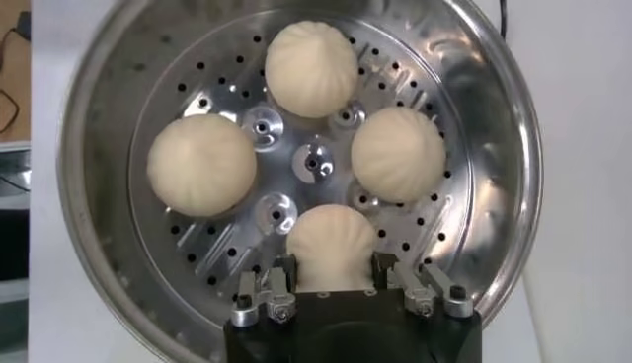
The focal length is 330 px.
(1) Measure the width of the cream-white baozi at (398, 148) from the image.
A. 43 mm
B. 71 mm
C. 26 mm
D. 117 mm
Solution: B.
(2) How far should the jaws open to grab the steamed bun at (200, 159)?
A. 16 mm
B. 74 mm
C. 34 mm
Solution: B.
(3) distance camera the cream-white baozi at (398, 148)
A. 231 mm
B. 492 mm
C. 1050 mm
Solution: A.
